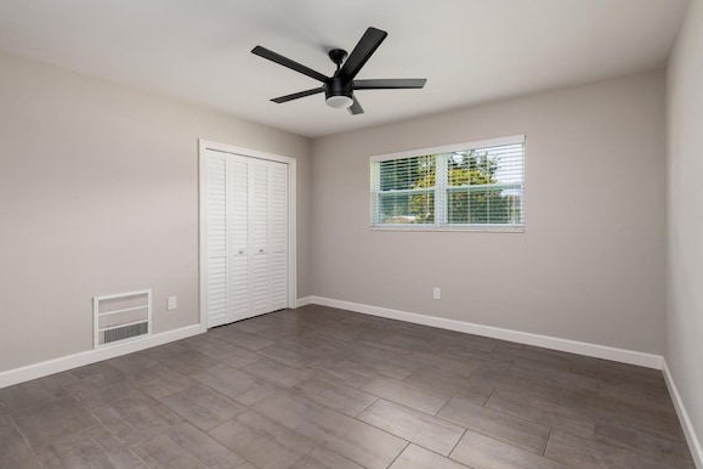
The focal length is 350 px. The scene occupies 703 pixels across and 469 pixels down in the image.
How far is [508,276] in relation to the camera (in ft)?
11.7

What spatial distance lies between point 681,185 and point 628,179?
85cm

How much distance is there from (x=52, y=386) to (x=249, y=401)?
156cm

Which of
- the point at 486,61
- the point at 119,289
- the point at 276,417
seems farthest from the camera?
the point at 119,289

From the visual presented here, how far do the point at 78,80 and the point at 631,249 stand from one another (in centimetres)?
500

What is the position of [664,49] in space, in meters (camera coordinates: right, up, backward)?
(2.32, 1.37, -2.47)

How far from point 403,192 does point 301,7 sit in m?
2.65

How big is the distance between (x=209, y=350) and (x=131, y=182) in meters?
1.78

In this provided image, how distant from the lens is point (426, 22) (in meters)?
2.23

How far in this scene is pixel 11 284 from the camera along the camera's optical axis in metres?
2.76

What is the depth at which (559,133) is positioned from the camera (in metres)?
3.25

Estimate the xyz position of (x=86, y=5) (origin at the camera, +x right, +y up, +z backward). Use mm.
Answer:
(-1586, 1377, -2123)

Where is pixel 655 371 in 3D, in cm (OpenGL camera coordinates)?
(251, -113, -280)

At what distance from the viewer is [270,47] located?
2.61m

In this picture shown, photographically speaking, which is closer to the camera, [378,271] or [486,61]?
[486,61]

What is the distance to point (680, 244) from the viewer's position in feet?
7.21

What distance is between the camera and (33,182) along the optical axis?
285 cm

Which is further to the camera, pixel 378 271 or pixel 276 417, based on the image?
pixel 378 271

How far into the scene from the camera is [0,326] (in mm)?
2715

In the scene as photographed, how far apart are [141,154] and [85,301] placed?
1.44 m

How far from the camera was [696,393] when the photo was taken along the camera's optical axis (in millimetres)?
1796

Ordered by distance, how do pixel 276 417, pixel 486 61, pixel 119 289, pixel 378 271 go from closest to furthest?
pixel 276 417 → pixel 486 61 → pixel 119 289 → pixel 378 271

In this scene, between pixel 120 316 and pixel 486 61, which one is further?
pixel 120 316
